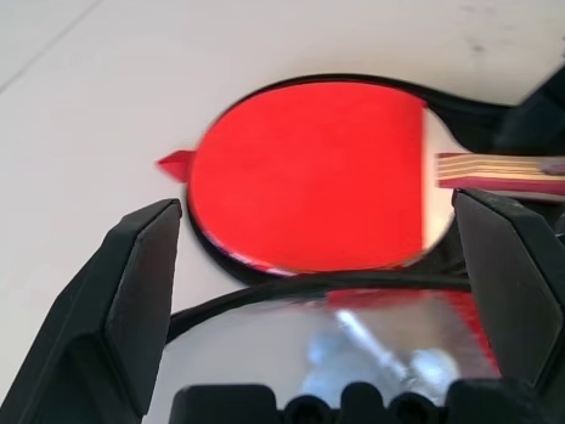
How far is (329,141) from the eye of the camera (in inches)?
11.75

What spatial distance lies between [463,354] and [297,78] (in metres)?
0.210

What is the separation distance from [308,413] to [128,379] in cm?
3.6

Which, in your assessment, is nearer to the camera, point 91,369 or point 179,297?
point 91,369

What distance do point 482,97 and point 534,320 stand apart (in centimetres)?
28.5

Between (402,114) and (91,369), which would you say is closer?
(91,369)

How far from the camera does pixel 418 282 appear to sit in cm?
23.4

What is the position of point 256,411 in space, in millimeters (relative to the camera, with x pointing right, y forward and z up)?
(-3, 64, -26)

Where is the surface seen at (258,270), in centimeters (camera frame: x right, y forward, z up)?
(-1.3, 26.3, -3.2)

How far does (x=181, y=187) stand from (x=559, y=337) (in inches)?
10.47

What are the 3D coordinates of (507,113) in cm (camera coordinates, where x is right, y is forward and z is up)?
(14.2, 30.0, 6.2)

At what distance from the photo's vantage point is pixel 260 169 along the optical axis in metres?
0.292

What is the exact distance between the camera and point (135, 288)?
92 mm

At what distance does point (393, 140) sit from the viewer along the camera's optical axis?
0.294 meters

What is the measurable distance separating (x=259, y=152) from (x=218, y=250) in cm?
6.8

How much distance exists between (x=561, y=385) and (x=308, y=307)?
0.612 feet

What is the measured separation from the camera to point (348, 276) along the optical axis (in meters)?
0.243

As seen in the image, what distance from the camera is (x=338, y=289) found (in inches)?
9.65

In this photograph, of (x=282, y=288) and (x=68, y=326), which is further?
(x=282, y=288)

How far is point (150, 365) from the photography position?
97 millimetres

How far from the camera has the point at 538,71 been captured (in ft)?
1.120
